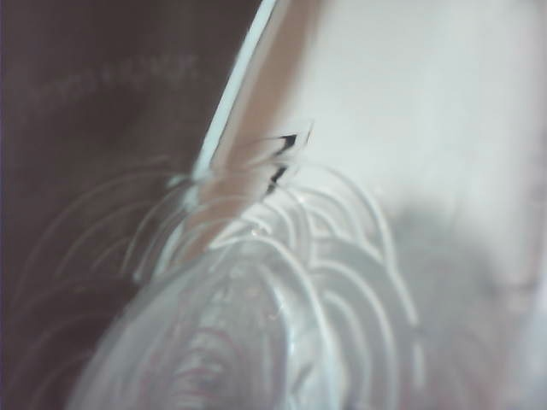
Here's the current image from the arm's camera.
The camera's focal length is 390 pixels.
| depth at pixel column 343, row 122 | 29 cm. |
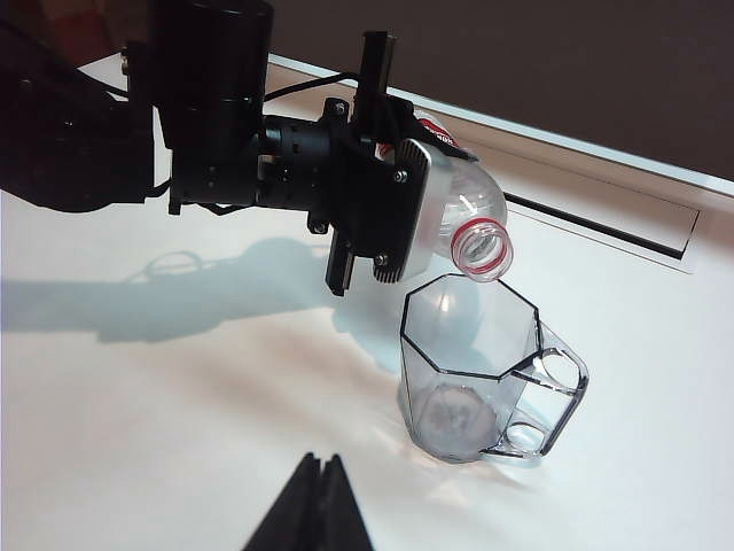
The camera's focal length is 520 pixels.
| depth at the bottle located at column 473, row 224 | 27 cm. |
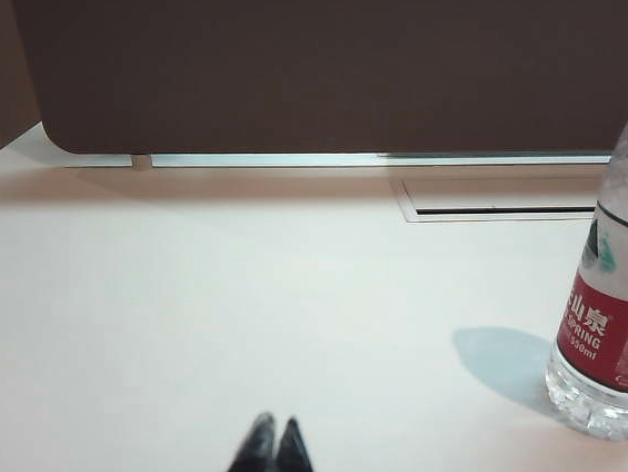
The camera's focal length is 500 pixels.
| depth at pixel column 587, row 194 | 57 cm. |
